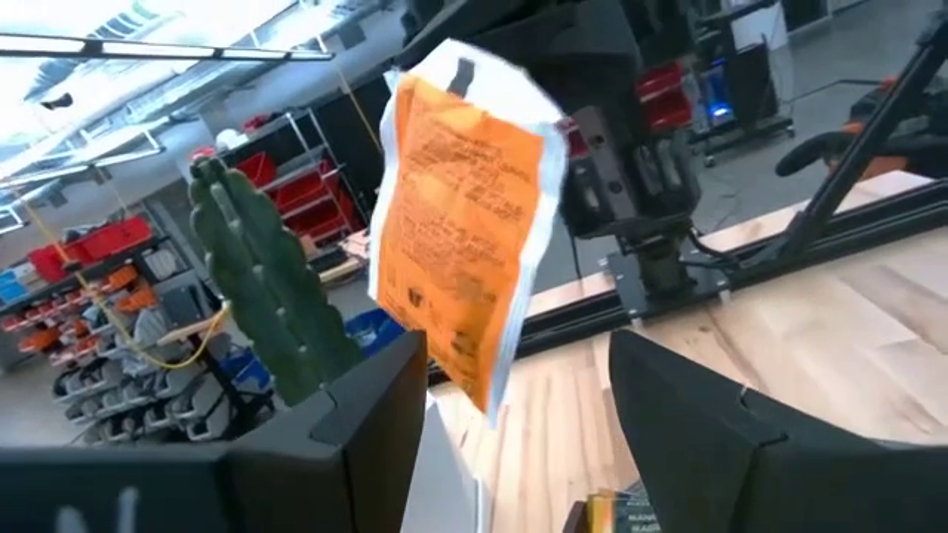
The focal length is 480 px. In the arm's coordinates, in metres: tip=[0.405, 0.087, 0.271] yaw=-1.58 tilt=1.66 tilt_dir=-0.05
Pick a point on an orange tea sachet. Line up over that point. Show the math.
Orange tea sachet: at (461, 222)
Going straight down, the gripper lands at: (522, 354)
Gap right in the picture ≈ -0.001 m
Gap up in the picture ≈ 0.010 m
Picture right, in the arm's axes = (cos(yaw), sin(yaw)) = (cos(-1.58), sin(-1.58)) = (-0.009, -1.000)
Picture up, in the arm's axes = (-sin(yaw), cos(yaw)) = (1.000, -0.009)
Move = gap right * picture right + gap up * picture up = -0.001 * (-0.009, -1.000) + 0.010 * (1.000, -0.009) = (0.010, 0.001) m
New position = tip + move = (0.405, 0.087) + (0.010, 0.001) = (0.415, 0.088) m
Length of the move = sqrt(0.010^2 + 0.001^2) = 0.010 m
Already lined up (within 0.02 m)? 0.010 < 0.02, so yes
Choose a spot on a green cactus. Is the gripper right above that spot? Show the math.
Green cactus: at (267, 289)
Going straight down, the gripper lands at: (522, 354)
Gap right in the picture ≈ -0.155 m
Gap up in the picture ≈ 0.201 m
Picture right, in the arm's axes = (cos(yaw), sin(yaw)) = (cos(-1.58), sin(-1.58)) = (-0.009, -1.000)
Picture up, in the arm's axes = (-sin(yaw), cos(yaw)) = (1.000, -0.009)
Move = gap right * picture right + gap up * picture up = -0.155 * (-0.009, -1.000) + 0.201 * (1.000, -0.009) = (0.202, 0.153) m
New position = tip + move = (0.405, 0.087) + (0.202, 0.153) = (0.607, 0.240) m
Length of the move = sqrt(0.202^2 + 0.153^2) = 0.253 m
Lined up (within 0.02 m)? 0.253 >= 0.02, so no
